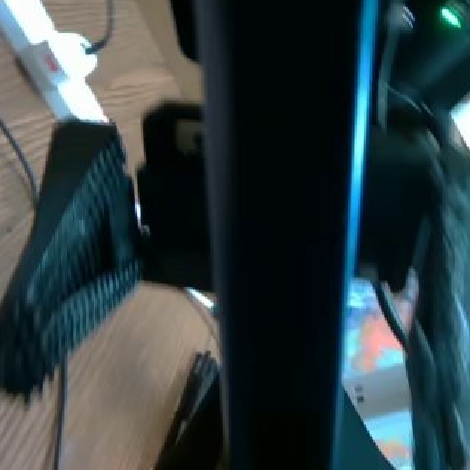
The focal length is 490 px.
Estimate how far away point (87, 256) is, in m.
0.141
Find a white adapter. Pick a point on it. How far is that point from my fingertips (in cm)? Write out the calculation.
Where the fingertips would meet: pixel (279, 374), depth: about 9.5 cm
White adapter: pixel (60, 63), depth: about 49.8 cm
Ahead = object depth - fingertip depth = 49.8 - 9.5 = 40.3 cm
Right of the fingertips: about -23.1 cm
Down from the fingertips: about -17.9 cm
Straight-line distance = sqrt(ahead^2 + right^2 + down^2) = sqrt(40.3^2 + (-23.1)^2 + (-17.9)^2) = 49.8 cm
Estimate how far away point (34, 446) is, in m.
0.381
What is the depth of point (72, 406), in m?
0.430
